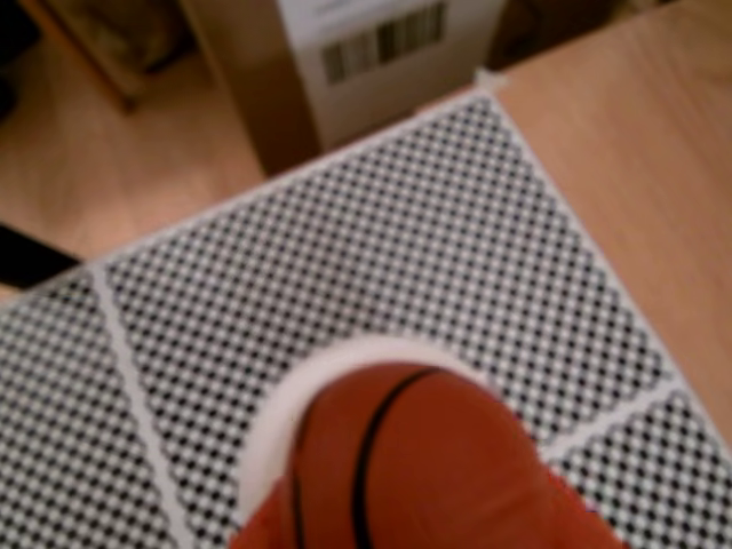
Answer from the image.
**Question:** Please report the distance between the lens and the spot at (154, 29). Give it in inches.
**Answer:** 30.4 in

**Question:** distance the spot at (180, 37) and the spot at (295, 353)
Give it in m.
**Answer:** 0.856 m

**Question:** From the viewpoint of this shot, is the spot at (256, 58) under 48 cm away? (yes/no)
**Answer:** yes

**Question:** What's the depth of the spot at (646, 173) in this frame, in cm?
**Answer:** 24.6 cm

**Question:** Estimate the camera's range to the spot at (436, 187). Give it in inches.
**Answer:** 9.7 in

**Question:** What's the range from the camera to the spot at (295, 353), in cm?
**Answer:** 23.1 cm

